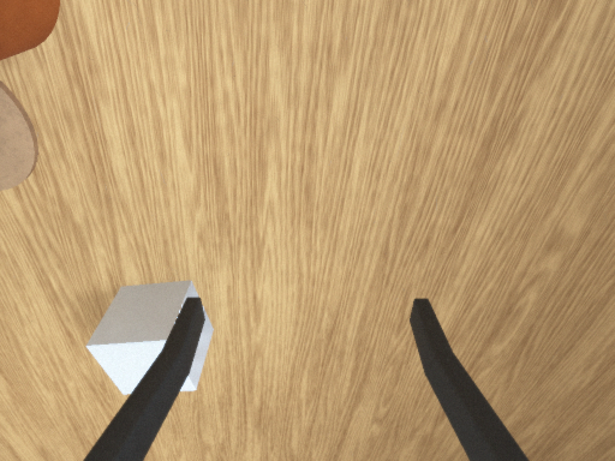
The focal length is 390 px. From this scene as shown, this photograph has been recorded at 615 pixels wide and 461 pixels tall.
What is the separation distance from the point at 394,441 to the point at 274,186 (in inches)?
13.55

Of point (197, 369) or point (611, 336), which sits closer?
point (197, 369)

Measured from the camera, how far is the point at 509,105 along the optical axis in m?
0.212

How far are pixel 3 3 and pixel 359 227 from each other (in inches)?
8.25

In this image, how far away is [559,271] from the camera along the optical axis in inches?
11.06

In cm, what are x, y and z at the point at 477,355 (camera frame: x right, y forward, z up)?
(14.8, 34.1, -10.9)

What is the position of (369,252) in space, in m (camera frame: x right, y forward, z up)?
(0.044, 0.277, -0.016)

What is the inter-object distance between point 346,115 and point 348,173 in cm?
3.6

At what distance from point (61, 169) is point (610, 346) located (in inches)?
17.19

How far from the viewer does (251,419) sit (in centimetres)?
42.1

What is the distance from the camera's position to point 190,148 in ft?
0.769

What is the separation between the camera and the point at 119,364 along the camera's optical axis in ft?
0.887

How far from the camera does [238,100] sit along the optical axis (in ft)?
0.709

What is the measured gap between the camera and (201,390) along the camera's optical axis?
391 millimetres

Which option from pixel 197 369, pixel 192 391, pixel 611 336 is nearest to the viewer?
pixel 197 369

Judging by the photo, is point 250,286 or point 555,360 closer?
point 250,286

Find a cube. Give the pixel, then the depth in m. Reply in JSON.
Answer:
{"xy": [144, 331], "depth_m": 0.263}

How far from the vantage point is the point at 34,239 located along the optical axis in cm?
28.2
